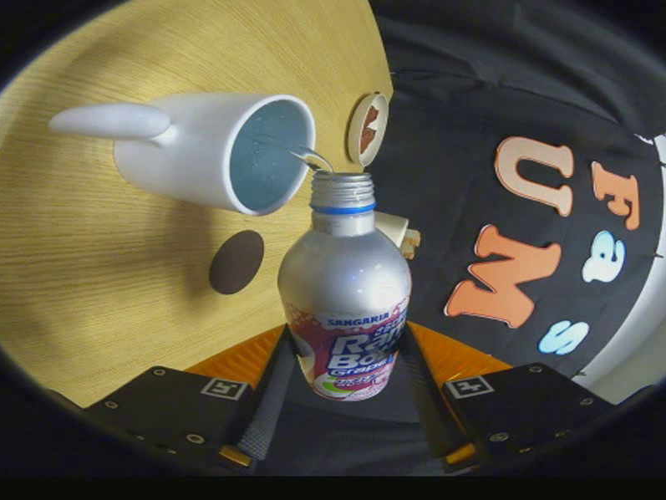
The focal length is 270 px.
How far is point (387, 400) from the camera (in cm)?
69.5
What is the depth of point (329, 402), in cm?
73.6
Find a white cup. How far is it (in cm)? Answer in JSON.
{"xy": [199, 150], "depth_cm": 11.1}
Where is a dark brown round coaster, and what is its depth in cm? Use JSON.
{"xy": [236, 261], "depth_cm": 32.2}
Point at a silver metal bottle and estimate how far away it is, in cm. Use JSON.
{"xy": [343, 271], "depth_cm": 10.5}
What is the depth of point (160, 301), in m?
0.209
